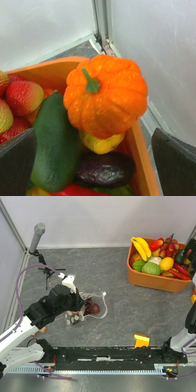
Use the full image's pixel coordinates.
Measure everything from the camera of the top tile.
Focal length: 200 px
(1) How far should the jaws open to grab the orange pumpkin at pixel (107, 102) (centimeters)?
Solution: Close to 7.3 cm.
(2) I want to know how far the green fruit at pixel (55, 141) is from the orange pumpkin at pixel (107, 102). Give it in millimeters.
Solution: roughly 63 mm
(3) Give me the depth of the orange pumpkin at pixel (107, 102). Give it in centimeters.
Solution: Estimated at 16.0 cm.
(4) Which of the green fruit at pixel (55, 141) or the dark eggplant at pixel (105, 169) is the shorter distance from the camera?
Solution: Should be the green fruit.
